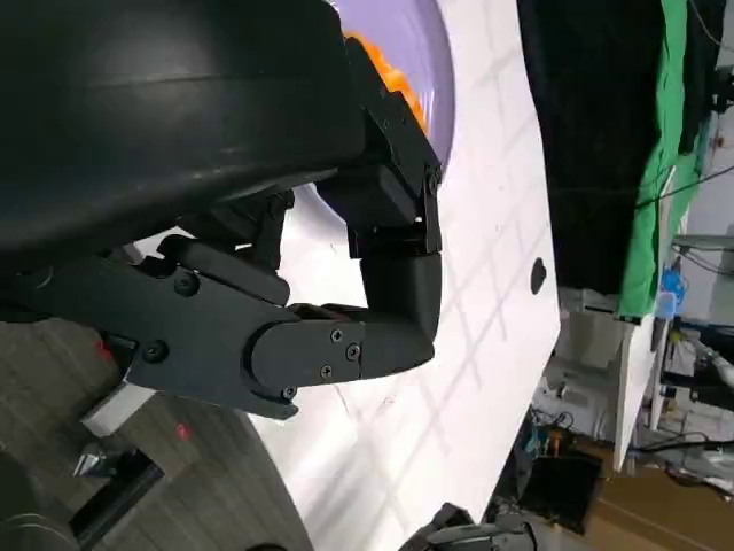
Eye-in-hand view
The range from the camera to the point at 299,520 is 35 centimetres.
